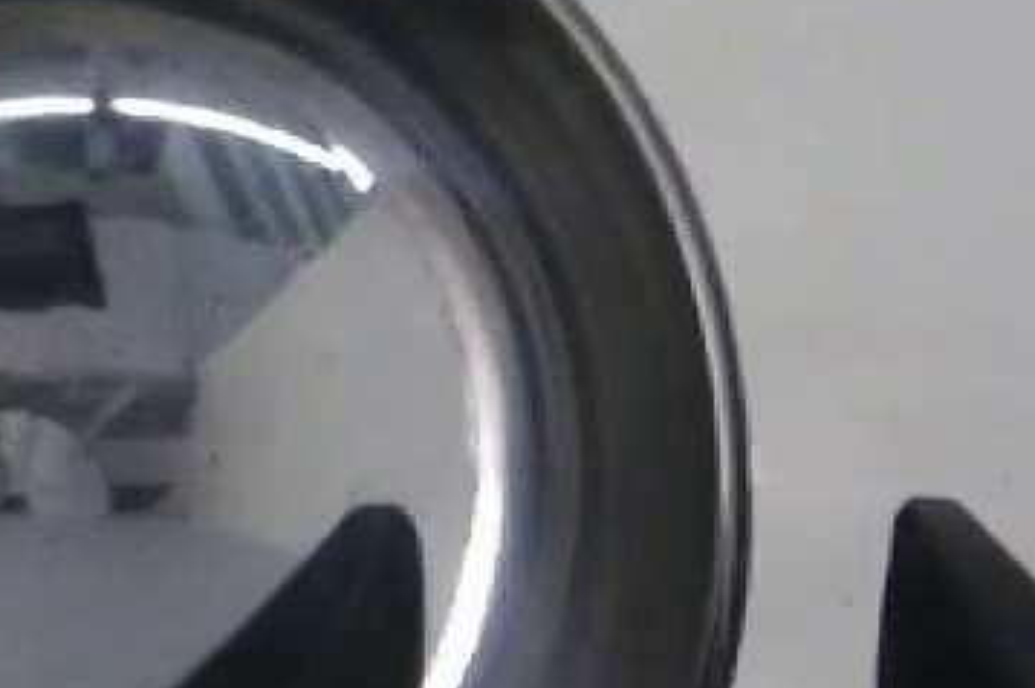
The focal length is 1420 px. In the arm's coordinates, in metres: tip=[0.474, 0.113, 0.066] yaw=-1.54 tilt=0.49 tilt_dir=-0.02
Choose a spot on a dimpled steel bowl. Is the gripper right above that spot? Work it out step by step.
Dimpled steel bowl: pixel (53, 39)
Going straight down, the gripper lands at: (636, 536)
Error right in the picture ≈ -0.064 m
Error up in the picture ≈ 0.055 m
Picture right, in the arm's axes = (cos(yaw), sin(yaw)) = (cos(-1.54), sin(-1.54)) = (0.031, -1.000)
Picture up, in the arm's axes = (-sin(yaw), cos(yaw)) = (1.000, 0.031)
Move = error right · picture right + error up · picture up = -0.064 · (0.031, -1.000) + 0.055 · (1.000, 0.031) = (0.053, 0.066) m
New position = tip + move = (0.474, 0.113) + (0.053, 0.066) = (0.527, 0.179) m
Distance to move = √(0.053² + 0.066²) = 0.085 m
Lined up (within 0.02 m)? 0.085 ≥ 0.02, so no
